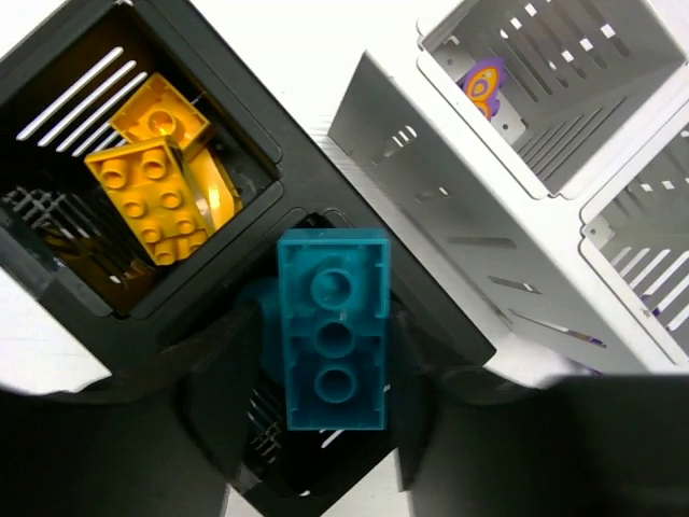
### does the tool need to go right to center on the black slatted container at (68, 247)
nope

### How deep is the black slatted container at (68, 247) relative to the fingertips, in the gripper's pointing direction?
17 millimetres

